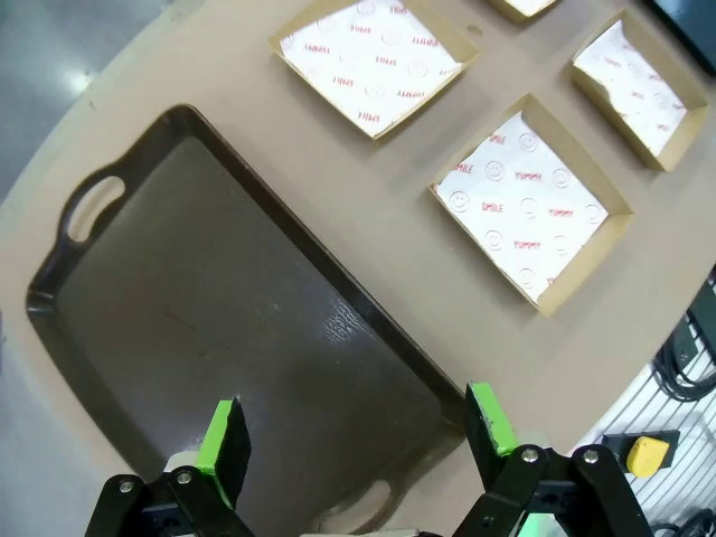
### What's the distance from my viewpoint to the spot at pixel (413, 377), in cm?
32.9 centimetres

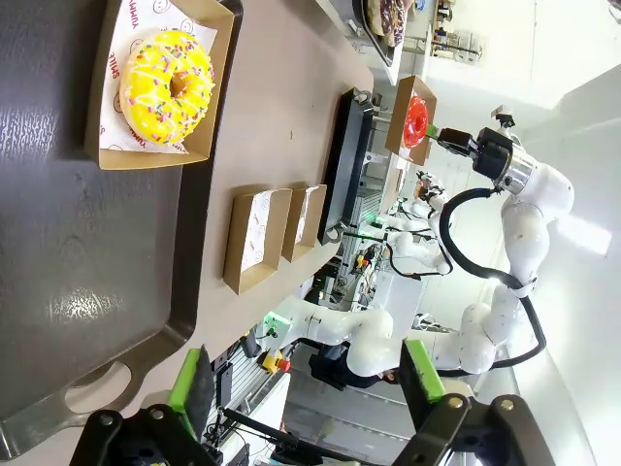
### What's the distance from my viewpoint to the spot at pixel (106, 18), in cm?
17.9 centimetres

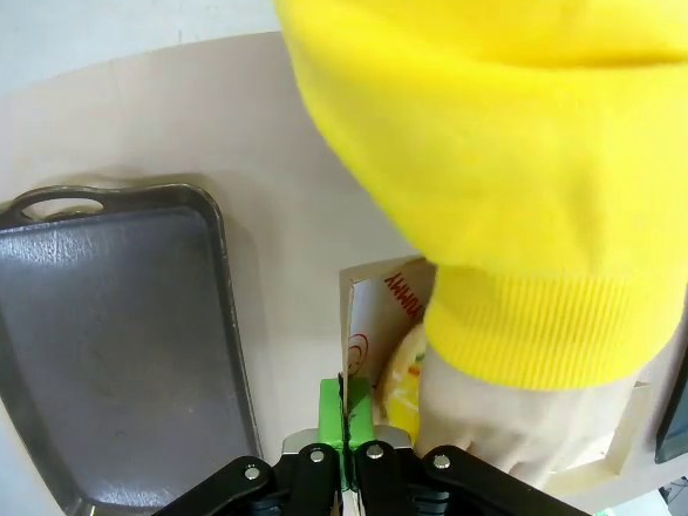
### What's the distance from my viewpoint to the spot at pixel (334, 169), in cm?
30.9 centimetres

